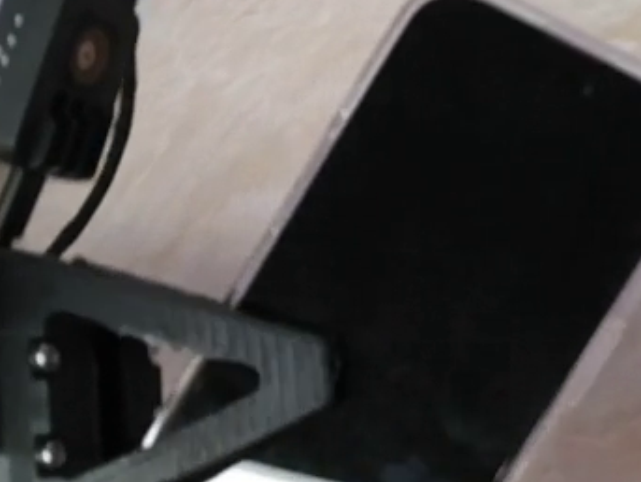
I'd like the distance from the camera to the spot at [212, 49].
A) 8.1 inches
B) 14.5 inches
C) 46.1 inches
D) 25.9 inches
D
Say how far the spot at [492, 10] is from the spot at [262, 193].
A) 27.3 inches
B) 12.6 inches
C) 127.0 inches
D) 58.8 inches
B
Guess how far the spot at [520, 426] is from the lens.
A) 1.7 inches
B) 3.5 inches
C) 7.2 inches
C
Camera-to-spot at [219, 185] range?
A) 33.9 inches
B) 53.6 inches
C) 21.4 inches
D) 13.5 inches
C
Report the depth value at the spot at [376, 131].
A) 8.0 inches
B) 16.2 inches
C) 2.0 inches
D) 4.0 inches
A
